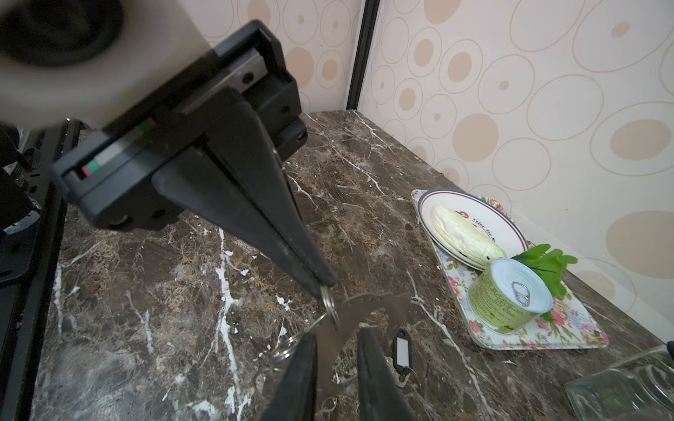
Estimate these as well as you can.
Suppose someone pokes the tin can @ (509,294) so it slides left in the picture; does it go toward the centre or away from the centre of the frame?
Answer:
toward the centre
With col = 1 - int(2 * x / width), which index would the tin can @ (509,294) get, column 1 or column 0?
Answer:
column 0
